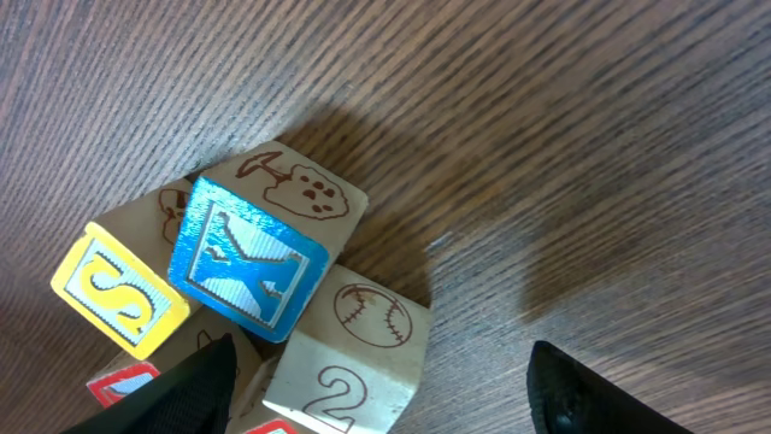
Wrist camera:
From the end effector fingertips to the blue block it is 1.6 inches.
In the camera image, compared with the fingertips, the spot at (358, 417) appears lower.
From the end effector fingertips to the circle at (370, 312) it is 0.5 inches.
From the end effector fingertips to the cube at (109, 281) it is 2.6 inches.
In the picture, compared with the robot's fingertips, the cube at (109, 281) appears higher.
